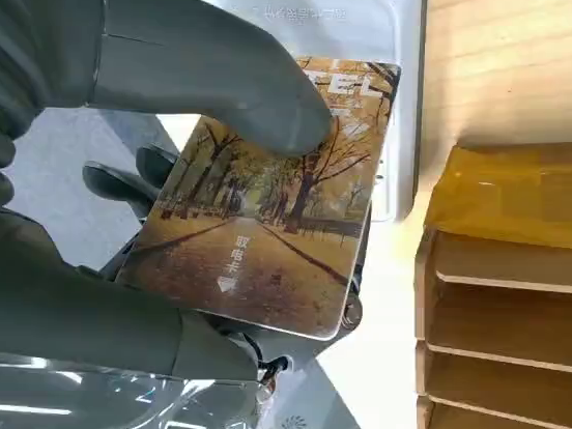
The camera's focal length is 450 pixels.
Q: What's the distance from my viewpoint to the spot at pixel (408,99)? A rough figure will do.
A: 17 cm
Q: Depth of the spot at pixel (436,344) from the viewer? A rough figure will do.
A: 17 cm
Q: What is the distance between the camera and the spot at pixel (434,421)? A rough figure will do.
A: 19 cm
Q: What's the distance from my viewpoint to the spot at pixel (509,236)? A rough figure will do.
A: 15 cm
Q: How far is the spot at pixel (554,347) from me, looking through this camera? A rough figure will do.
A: 15 cm
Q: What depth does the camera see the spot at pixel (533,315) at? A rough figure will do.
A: 16 cm
